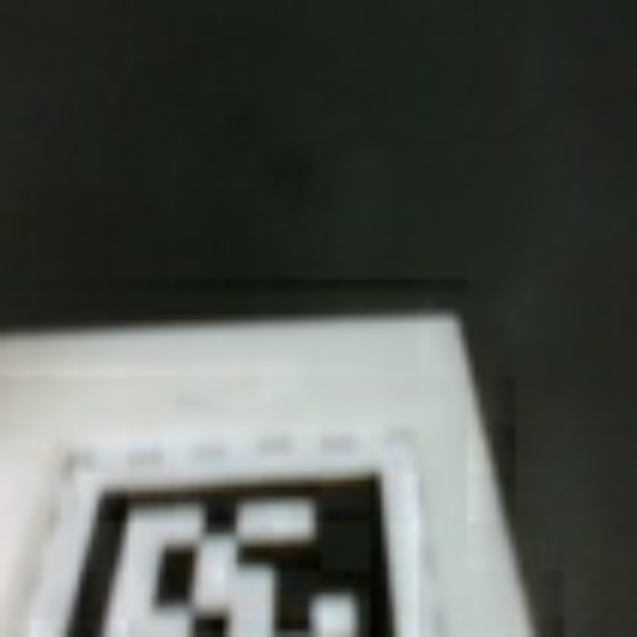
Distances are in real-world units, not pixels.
<question>how far apart the point at <573, 409> and the point at <524, 15>
Roughly is fine.</question>
<answer>Around 3 cm</answer>
<question>What is the depth value of the point at <269, 51>? Roughly is fine.</question>
<answer>Around 13 cm</answer>
<question>distance from the point at <354, 27> to the point at <203, 81>? Roughly is fine.</question>
<answer>Around 2 cm</answer>
<question>Distance, the point at <269, 51> to the point at <530, 561>? Roughly is fine.</question>
<answer>Around 6 cm</answer>
